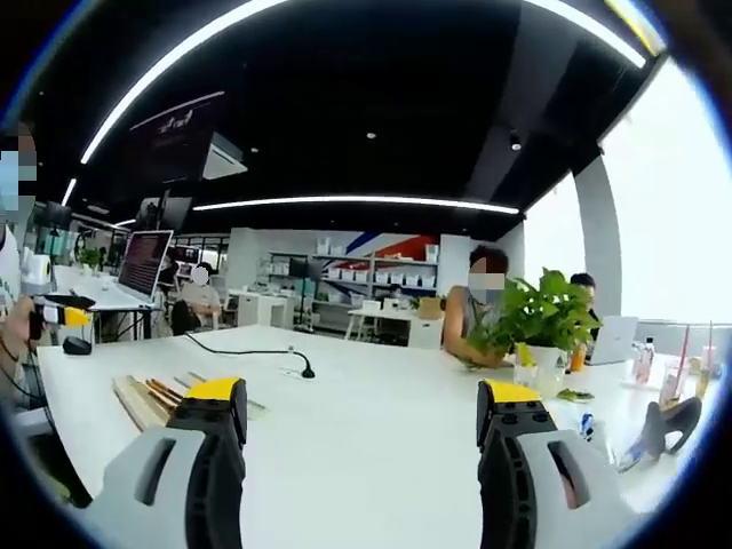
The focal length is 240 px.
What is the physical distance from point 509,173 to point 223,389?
3.570 m

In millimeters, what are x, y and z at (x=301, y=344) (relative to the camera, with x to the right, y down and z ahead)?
(-256, 292, 949)

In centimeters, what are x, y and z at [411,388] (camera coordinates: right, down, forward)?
(12.6, 30.1, 57.9)

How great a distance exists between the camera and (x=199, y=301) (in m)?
2.042

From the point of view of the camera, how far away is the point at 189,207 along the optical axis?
1519 millimetres

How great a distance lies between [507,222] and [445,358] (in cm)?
424.0

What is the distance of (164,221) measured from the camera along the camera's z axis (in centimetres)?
143.7

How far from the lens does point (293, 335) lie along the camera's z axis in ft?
3.670

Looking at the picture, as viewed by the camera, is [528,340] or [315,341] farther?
[315,341]

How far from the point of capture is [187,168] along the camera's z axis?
54.0cm

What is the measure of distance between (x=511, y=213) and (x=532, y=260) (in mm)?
869

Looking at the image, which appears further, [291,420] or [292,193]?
[292,193]

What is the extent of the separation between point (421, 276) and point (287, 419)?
4.803 metres

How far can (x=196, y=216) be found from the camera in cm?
511.0

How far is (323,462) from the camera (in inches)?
9.91

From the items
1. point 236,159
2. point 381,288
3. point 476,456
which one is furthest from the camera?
point 381,288

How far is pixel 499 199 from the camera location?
11.341 ft
